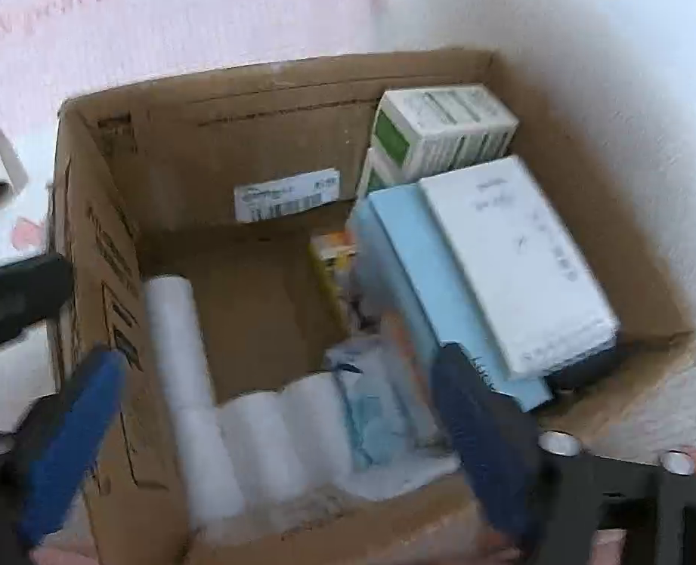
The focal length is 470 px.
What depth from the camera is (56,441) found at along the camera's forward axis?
0.072 m

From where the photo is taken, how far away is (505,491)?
0.076m

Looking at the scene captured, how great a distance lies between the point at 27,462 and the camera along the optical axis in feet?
0.208

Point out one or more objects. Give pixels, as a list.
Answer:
- barcode label (286,192)

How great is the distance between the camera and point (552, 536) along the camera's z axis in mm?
59

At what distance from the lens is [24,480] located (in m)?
0.060

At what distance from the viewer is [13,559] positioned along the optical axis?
44 mm
